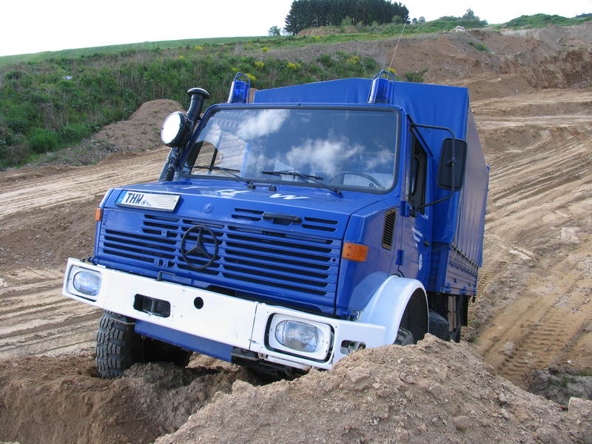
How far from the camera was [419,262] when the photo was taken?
4520mm

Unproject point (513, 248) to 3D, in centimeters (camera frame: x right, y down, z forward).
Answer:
(449, 54, 1054)

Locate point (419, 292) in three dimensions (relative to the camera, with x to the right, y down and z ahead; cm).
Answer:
(94, 54, 388)

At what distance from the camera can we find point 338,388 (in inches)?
103

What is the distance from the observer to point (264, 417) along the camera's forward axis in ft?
8.23

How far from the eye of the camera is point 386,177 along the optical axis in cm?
383

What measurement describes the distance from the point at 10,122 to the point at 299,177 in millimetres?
14764

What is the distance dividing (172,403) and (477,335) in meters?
4.67

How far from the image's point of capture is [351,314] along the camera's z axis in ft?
9.93

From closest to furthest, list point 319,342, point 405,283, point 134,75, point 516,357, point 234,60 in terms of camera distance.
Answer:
point 319,342, point 405,283, point 516,357, point 134,75, point 234,60

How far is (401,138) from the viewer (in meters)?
3.91

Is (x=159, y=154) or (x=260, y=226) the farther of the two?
(x=159, y=154)

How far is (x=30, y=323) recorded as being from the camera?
20.0 ft

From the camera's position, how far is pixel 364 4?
65.8 metres

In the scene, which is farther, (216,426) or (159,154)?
(159,154)

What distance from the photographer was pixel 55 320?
6281 millimetres

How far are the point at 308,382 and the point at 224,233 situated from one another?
1.08m

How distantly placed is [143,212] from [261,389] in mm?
1555

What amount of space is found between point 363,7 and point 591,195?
58742 mm

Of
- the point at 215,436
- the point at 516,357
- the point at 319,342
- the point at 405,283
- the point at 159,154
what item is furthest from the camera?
the point at 159,154

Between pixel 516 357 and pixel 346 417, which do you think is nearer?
pixel 346 417

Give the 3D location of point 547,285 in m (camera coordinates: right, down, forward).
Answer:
(4.25, 1.07, 8.64)

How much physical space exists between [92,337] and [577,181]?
43.1 ft
